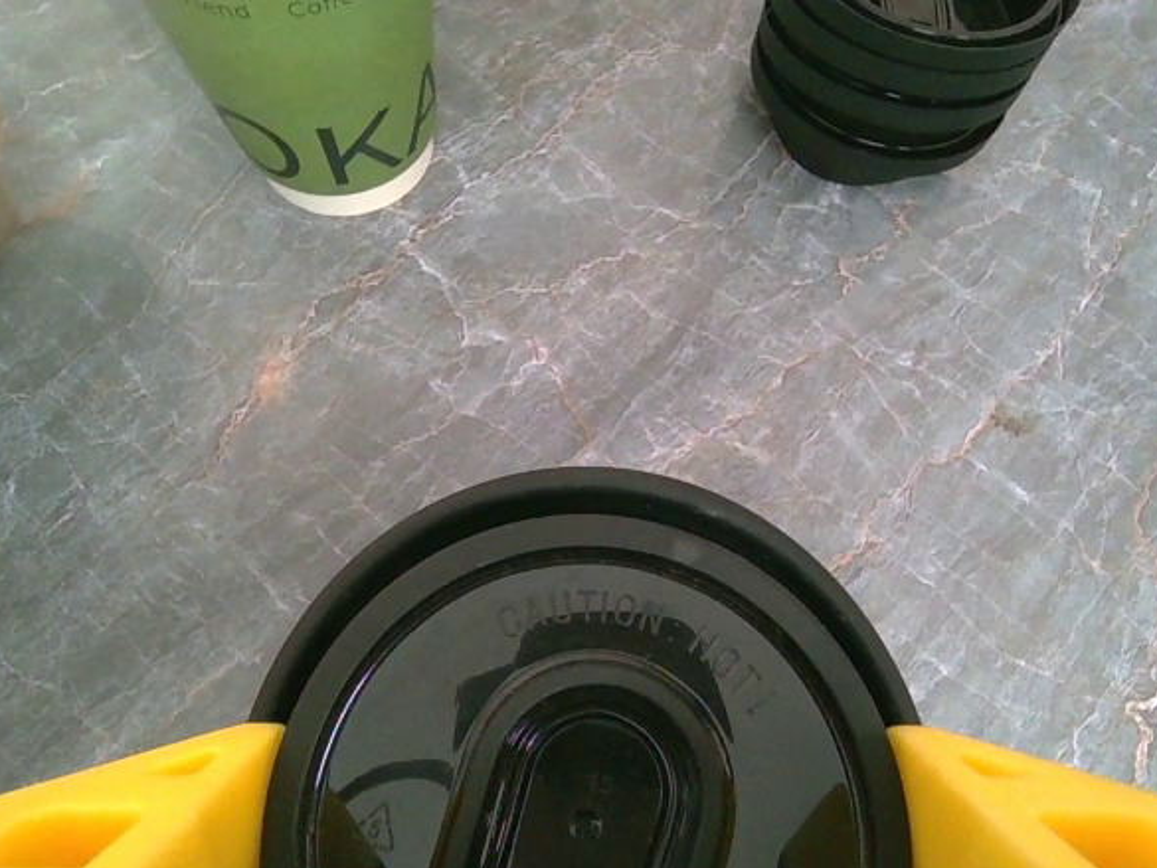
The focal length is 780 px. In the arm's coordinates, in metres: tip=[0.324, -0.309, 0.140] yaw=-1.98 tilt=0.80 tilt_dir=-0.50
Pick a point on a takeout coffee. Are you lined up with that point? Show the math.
Takeout coffee: at (584, 752)
Where the gripper would land if lowered straight down: (583, 764)
Gap right in the image ≈ 0.000 m
Gap up in the image ≈ 0.001 m
Image right, in the arm's axes = (cos(yaw), sin(yaw)) = (cos(-1.98), sin(-1.98)) = (-0.398, -0.917)
Image up, in the arm's axes = (-sin(yaw), cos(yaw)) = (0.917, -0.398)
Move = gap right × image right + gap up × image up = 0.000 × (-0.398, -0.917) + 0.001 × (0.917, -0.398) = (0.001, 0.000) m
Target = tip + move = (0.324, -0.309) + (0.001, 0.000) = (0.325, -0.309) m
Length of the move = √(0.001² + 0.000²) = 0.001 m
Lined up (within 0.02 m)? 0.001 < 0.02, so yes
